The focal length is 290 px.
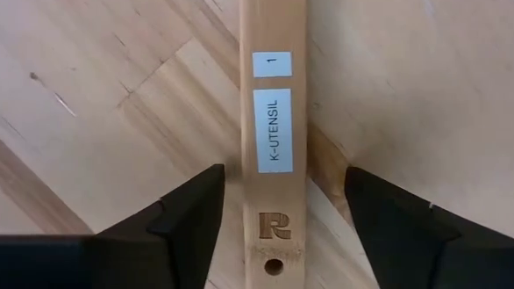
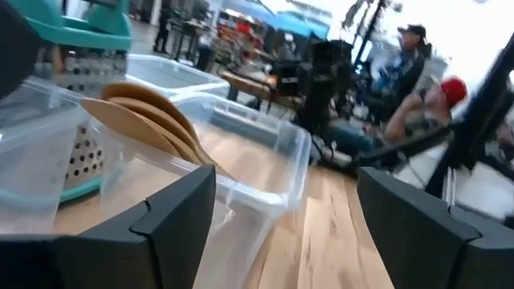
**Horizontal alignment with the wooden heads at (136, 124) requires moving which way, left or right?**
Left.

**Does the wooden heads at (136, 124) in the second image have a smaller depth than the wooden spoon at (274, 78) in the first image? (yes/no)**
No.

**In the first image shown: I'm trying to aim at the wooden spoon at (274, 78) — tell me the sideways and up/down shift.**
Left by 0.7 centimetres, then up by 4.2 centimetres.

